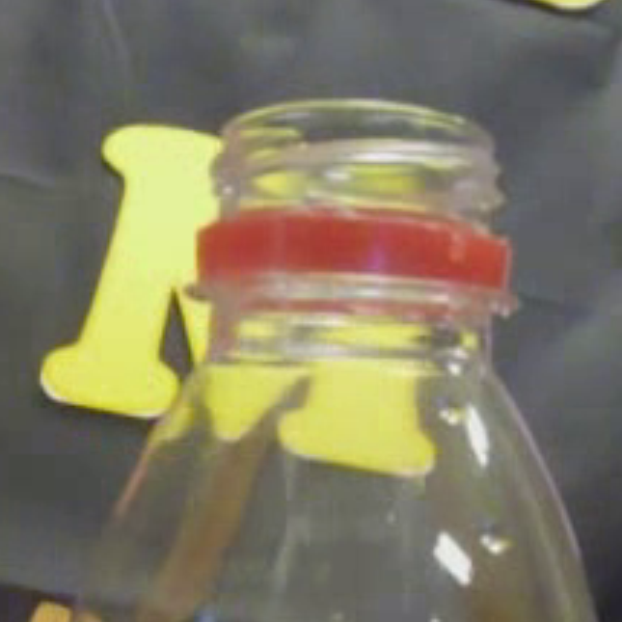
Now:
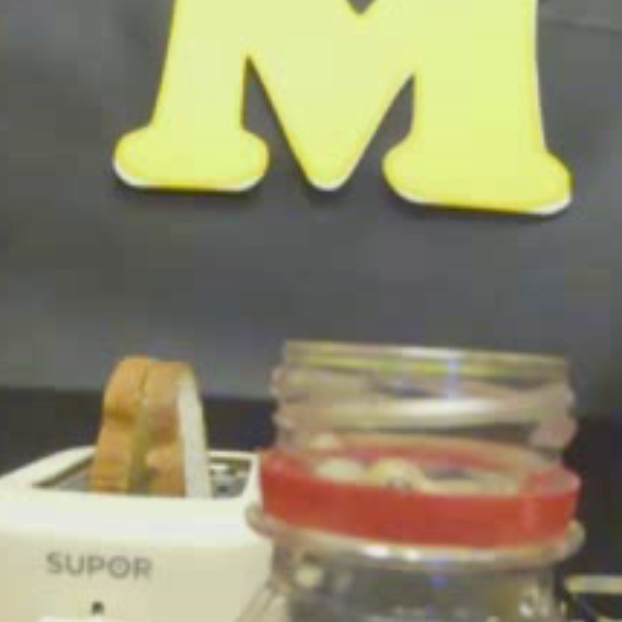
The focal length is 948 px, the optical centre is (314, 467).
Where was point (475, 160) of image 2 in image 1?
[359, 407]
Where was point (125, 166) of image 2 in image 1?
[50, 380]
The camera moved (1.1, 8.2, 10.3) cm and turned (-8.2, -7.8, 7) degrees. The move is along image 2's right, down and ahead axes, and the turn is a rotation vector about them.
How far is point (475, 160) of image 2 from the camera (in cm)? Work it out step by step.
In image 1: (359, 407)
Lens distortion: too large to triangulate
Estimated depth ~ 67.2 cm
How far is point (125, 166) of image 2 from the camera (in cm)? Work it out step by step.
In image 1: (50, 380)
Lens distortion: too large to triangulate
Estimated depth ~ 65.8 cm
